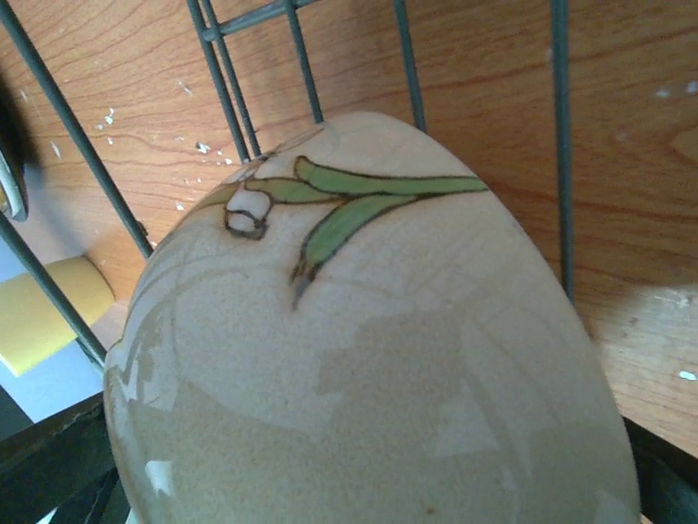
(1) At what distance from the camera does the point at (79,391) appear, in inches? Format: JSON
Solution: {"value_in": 32.0}
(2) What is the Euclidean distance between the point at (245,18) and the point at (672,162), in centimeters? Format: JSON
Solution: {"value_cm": 11.0}
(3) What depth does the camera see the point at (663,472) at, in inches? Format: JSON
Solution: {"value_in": 2.4}
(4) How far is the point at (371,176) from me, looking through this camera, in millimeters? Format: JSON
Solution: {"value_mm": 65}
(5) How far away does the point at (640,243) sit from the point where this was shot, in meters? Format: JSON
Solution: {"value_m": 0.095}
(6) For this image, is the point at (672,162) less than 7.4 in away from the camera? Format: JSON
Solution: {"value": true}
